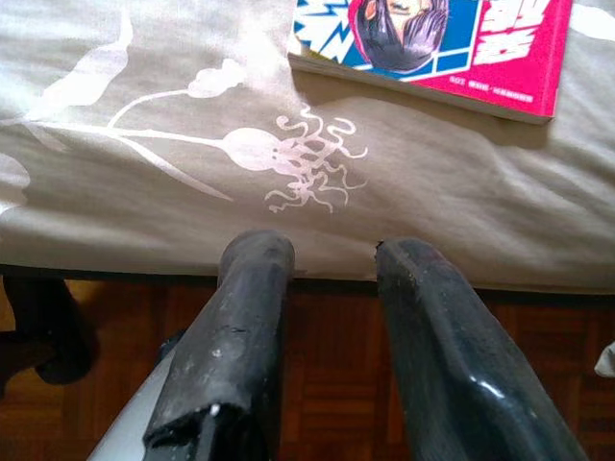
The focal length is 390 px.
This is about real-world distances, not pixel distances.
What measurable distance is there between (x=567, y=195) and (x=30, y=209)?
0.318m

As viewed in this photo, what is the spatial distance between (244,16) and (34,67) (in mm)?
109

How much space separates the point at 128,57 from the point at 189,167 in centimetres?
6.3

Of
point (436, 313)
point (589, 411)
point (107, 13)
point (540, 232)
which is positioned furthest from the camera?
point (589, 411)

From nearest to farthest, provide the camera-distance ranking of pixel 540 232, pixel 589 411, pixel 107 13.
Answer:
pixel 107 13
pixel 540 232
pixel 589 411

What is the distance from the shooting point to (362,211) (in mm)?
228

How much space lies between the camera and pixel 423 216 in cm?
22.8

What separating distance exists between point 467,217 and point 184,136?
0.171 meters

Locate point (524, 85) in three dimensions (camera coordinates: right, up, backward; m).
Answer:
(0.124, 0.079, -0.209)

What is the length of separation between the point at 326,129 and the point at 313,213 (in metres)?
0.049

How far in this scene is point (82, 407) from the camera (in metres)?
0.649

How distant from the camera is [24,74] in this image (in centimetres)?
19.2

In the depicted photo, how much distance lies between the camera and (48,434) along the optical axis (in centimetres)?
64.2

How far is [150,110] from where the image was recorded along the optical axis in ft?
0.661

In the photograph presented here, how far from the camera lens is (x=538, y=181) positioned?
228 mm

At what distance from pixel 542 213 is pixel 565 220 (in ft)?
0.054

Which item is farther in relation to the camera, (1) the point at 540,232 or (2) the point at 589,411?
(2) the point at 589,411

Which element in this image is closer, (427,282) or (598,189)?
(427,282)

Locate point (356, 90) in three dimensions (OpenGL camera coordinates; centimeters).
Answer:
(3.1, 7.7, -21.3)

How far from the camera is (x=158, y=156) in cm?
20.7

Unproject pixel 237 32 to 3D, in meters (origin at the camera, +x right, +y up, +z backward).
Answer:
(-0.034, 0.104, -0.202)

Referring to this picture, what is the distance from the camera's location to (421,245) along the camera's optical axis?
0.092 metres

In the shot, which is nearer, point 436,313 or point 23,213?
point 436,313
